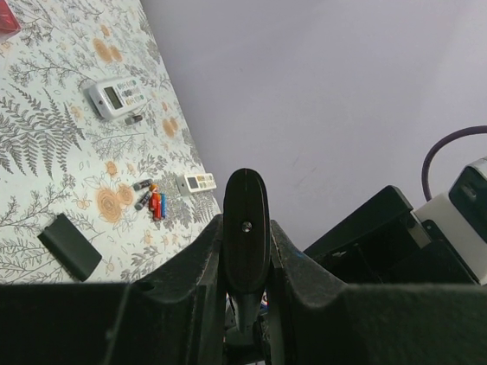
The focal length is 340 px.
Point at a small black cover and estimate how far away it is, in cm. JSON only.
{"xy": [61, 238], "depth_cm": 31.7}
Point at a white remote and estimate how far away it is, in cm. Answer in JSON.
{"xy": [117, 95], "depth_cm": 47.6}
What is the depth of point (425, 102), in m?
0.706
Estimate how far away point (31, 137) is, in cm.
33.4
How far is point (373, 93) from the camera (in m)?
0.727
